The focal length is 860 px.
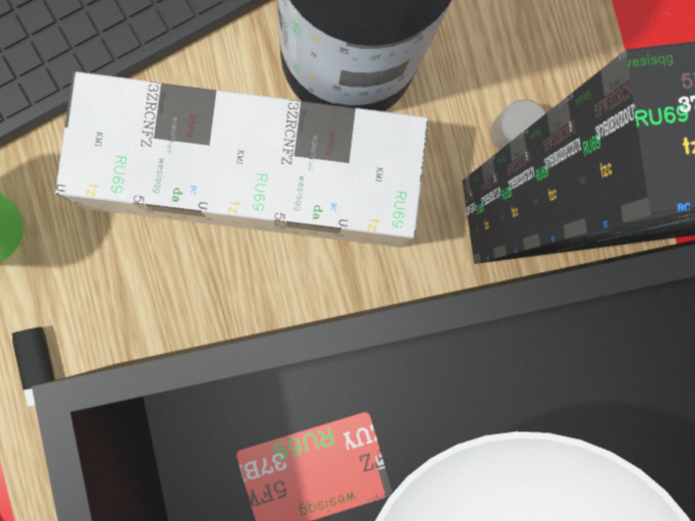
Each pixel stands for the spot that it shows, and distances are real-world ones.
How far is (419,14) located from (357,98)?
0.425 feet

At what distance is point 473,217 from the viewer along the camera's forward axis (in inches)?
21.10

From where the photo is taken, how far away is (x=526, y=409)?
54.6 cm

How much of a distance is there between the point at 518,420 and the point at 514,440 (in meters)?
0.12

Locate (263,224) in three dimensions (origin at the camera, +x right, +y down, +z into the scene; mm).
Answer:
(-49, -21, 506)

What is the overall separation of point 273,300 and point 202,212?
9.0 cm

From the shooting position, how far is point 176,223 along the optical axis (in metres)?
0.54

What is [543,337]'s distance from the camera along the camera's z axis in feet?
1.80

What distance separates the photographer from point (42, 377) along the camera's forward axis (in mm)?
515

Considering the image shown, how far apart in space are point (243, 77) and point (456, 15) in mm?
144

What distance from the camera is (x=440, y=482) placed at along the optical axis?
450 mm

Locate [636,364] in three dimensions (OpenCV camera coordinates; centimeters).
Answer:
(18.4, 6.6, 55.2)

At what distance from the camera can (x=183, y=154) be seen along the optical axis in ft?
1.56

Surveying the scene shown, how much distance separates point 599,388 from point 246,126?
275 millimetres

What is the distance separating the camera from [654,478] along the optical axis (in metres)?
0.55

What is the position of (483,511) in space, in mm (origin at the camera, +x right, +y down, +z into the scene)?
(73, 134, 461)

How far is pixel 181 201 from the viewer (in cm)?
47.4
